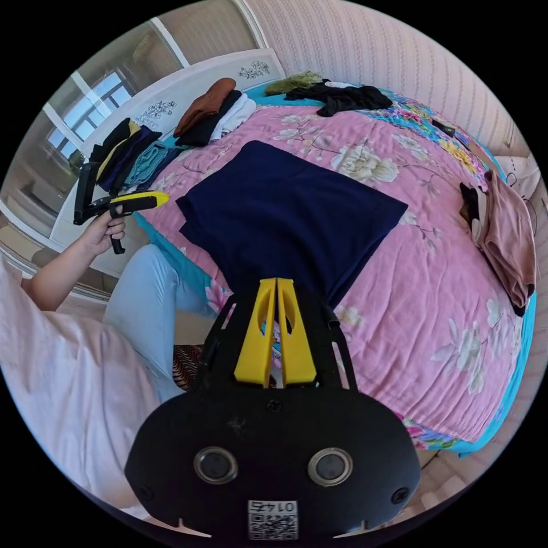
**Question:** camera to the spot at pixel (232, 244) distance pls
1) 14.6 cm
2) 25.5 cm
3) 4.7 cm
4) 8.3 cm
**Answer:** 2) 25.5 cm

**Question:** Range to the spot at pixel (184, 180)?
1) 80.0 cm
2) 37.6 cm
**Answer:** 2) 37.6 cm

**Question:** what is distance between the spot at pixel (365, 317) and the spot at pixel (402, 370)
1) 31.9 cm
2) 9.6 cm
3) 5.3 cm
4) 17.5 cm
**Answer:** 2) 9.6 cm

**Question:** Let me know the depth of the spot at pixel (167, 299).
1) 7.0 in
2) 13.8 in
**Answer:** 2) 13.8 in

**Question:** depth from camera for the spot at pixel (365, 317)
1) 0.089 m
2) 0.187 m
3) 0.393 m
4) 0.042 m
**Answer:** 2) 0.187 m

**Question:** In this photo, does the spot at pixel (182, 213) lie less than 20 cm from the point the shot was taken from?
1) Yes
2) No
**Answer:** 2) No

